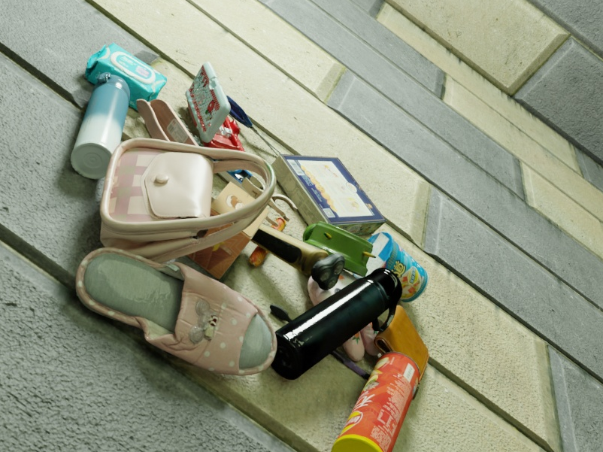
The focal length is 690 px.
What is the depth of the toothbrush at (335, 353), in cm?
102.9
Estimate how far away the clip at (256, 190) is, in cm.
115.6
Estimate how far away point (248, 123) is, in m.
1.34
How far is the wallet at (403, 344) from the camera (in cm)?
109.6
